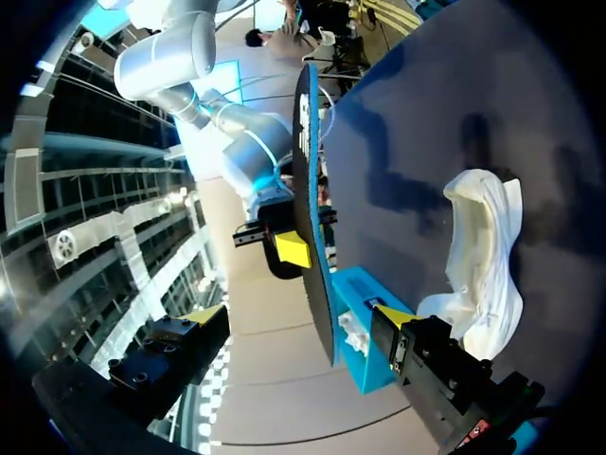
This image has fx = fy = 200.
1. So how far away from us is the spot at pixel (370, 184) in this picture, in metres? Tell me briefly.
About 0.57 metres.
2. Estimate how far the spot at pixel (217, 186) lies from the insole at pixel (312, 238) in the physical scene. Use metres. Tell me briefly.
Roughly 2.24 metres in a straight line.
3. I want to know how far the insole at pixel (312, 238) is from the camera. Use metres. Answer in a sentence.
The depth is 0.13 metres.
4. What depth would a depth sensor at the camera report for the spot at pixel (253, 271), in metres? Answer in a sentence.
The depth is 2.67 metres.
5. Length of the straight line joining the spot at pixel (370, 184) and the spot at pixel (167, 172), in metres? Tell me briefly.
~6.88 metres
